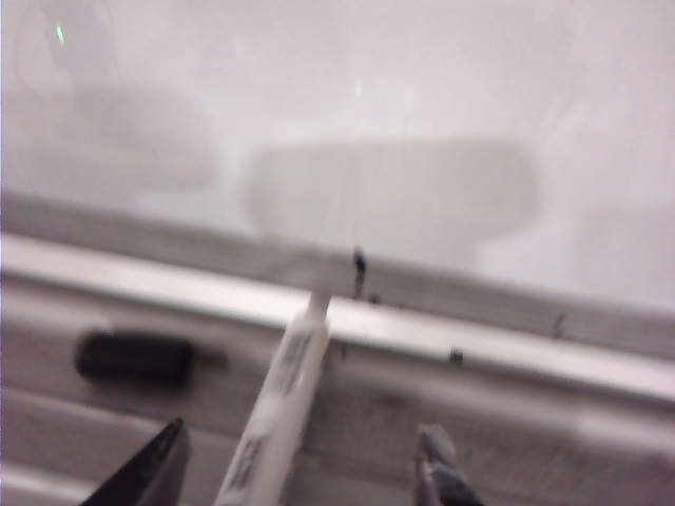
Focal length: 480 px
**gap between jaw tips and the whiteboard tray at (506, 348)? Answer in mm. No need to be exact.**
85 mm.

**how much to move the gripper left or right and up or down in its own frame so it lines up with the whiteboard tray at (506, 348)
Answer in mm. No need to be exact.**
Right 60 mm; down 25 mm.

